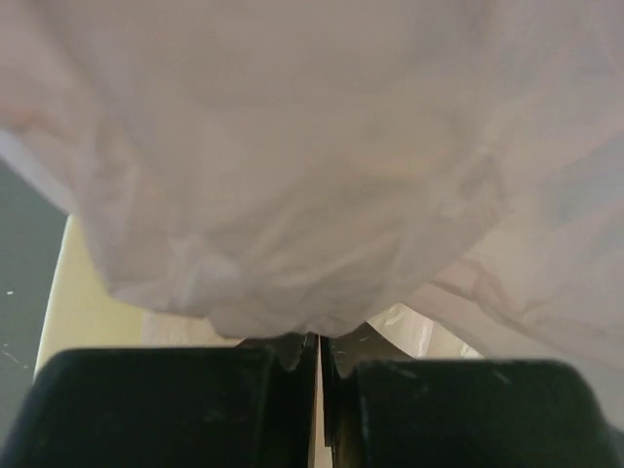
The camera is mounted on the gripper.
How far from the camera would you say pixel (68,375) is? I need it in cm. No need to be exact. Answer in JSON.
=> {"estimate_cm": 3}
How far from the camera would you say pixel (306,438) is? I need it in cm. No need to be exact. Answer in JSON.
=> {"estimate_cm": 7}
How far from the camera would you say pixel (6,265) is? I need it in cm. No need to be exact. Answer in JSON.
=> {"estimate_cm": 47}
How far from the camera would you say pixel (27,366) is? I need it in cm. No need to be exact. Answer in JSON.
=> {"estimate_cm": 45}
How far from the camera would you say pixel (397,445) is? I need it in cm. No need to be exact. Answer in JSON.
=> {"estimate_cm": 3}
